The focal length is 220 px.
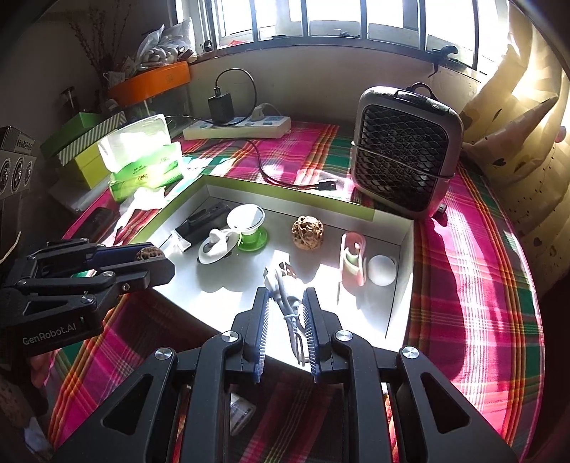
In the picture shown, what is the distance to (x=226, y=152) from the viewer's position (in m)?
0.367

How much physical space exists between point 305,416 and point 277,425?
1.9 centimetres

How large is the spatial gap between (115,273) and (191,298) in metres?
0.082

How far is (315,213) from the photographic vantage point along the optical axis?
0.712 ft

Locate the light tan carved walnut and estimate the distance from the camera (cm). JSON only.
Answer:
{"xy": [308, 232], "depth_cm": 18.4}

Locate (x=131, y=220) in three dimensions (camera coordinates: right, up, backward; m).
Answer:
(-0.215, 0.026, -0.258)

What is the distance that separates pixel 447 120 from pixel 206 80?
64.9cm

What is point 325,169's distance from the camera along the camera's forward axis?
0.301 meters

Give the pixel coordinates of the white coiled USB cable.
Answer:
[285,303]

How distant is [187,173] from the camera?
0.330m

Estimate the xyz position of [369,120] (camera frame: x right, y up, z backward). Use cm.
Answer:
(8.7, 11.9, -18.5)

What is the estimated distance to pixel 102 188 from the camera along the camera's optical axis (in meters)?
0.360

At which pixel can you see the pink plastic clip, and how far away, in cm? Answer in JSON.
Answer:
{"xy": [353, 260], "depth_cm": 17.3}

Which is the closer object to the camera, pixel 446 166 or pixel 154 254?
pixel 154 254

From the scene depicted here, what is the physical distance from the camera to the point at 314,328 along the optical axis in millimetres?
85

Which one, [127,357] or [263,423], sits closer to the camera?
[263,423]

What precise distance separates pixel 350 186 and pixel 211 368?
256 millimetres

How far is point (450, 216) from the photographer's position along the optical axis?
0.728 feet

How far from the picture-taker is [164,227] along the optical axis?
8.42 inches

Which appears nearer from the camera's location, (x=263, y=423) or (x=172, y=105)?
(x=263, y=423)
